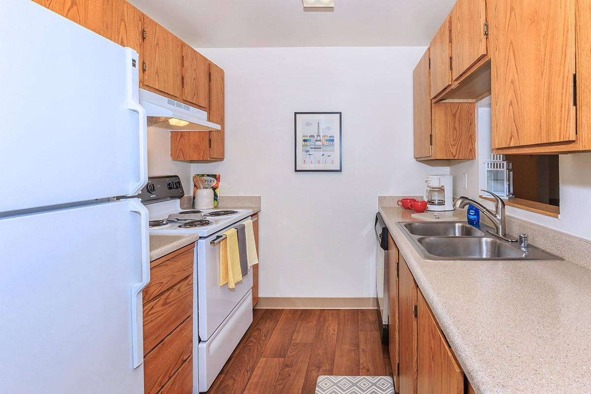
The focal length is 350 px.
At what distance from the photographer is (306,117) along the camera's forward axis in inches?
124

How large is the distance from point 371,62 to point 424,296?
2.54 m

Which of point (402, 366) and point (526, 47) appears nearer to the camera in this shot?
point (526, 47)

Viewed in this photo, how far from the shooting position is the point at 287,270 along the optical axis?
3227 mm

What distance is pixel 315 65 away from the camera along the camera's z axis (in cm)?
314

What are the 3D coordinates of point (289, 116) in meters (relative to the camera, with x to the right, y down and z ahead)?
(-0.05, -0.73, 3.17)

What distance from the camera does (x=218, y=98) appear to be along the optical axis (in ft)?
10.0

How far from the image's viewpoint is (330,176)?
10.4 feet

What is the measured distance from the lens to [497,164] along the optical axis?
2268 mm

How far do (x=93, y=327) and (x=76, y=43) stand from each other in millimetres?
794

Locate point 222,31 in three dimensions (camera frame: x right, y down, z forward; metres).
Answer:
(-0.58, -1.32, 2.80)

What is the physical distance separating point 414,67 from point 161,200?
241 centimetres

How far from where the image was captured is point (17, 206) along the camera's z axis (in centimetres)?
78

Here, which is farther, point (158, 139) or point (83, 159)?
point (158, 139)

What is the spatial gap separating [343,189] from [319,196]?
0.23 meters

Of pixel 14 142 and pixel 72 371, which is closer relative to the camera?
pixel 14 142

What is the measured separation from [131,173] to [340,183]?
2.21 meters

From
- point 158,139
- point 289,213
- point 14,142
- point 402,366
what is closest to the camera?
point 14,142

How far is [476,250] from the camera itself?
172cm

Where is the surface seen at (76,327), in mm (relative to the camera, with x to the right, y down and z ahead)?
(-591, 351, 941)

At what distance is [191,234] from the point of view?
1849mm

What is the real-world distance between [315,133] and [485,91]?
4.62 ft

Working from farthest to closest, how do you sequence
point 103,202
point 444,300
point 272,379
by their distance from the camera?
point 272,379 → point 103,202 → point 444,300
